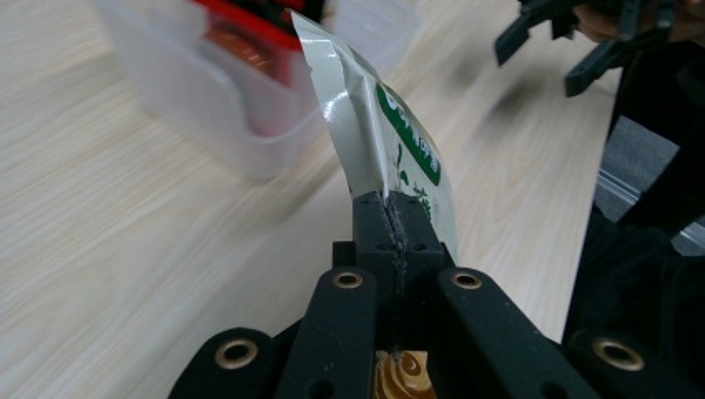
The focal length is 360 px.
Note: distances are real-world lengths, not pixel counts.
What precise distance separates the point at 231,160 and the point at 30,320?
5.21 inches

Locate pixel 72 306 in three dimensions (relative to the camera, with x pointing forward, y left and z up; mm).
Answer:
(184, 144, -55)

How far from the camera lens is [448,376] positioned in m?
0.070

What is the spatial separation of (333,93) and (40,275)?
194mm

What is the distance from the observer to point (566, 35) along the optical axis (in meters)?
0.347

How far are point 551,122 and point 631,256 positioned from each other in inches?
5.94

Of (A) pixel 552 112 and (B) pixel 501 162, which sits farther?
(A) pixel 552 112

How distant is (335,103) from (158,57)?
14.4 centimetres

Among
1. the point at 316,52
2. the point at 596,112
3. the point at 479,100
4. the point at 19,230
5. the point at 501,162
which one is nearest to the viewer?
the point at 316,52

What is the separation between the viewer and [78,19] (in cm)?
31.0

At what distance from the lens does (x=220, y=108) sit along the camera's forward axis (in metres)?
0.197

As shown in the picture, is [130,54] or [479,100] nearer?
[130,54]

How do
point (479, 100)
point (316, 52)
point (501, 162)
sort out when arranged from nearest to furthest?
point (316, 52), point (501, 162), point (479, 100)

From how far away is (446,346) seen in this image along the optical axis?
69 millimetres

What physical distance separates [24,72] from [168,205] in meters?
0.162

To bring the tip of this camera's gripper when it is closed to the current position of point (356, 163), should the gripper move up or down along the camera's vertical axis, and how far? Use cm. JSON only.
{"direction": "up", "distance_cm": 1.9}

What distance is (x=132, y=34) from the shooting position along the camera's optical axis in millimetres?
197

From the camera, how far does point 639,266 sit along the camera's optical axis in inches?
13.34

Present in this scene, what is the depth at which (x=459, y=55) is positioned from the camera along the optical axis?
400 mm

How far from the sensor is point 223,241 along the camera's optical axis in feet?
0.733

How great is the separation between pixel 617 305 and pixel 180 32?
1.354 feet

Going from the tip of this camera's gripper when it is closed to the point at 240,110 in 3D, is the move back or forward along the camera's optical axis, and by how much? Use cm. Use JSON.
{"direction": "forward", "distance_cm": 7.6}

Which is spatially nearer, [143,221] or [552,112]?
[143,221]

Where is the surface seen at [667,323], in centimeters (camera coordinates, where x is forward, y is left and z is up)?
(29.3, -25.7, -10.1)

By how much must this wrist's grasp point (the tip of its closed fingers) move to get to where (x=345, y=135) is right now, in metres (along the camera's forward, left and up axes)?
(-0.002, 0.012, 0.027)

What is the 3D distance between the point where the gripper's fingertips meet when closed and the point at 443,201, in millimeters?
73

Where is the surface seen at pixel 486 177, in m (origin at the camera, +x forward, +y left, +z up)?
(0.303, -0.112, 0.019)
